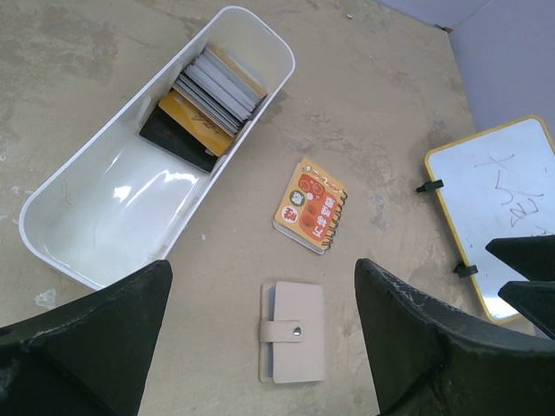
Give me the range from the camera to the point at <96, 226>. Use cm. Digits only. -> 33.1
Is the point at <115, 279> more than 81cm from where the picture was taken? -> nope
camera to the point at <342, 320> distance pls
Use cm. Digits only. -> 43.8
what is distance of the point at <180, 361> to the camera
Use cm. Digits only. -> 33.5
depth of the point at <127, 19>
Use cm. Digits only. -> 41.1
